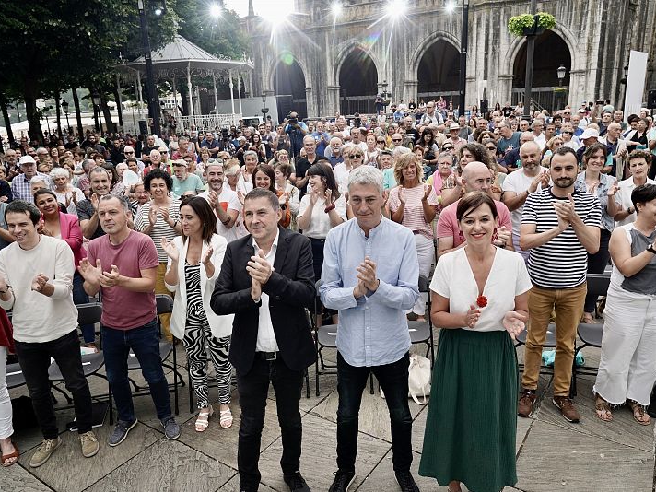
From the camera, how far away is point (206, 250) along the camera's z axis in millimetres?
3779

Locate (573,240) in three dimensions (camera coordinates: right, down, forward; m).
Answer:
(1.93, -0.04, 3.77)

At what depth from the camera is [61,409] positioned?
179 inches

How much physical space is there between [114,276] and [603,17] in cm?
2977

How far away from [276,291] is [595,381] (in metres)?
3.18

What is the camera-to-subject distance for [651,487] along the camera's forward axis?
3.24 meters

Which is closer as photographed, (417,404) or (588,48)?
(417,404)

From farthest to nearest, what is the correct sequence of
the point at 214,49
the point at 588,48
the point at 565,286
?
the point at 214,49, the point at 588,48, the point at 565,286

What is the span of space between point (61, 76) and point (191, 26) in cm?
1433

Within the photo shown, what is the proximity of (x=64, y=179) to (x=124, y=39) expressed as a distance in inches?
544

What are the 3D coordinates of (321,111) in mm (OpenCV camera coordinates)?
(-526, -10274, 37075)

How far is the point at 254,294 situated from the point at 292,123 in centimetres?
1089

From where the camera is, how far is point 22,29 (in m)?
15.0

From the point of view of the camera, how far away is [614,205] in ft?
17.5

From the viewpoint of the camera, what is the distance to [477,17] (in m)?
28.4

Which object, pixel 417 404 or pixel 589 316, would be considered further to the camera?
pixel 589 316

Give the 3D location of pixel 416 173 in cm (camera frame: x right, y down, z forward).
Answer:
(103, -84, 558)

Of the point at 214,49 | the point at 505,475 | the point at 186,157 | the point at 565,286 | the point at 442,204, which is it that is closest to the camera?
the point at 505,475

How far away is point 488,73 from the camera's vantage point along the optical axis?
28545mm

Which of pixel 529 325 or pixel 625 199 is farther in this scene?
pixel 625 199

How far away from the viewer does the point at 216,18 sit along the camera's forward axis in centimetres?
3798

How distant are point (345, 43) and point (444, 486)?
115 ft

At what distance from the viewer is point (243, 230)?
5.50 metres
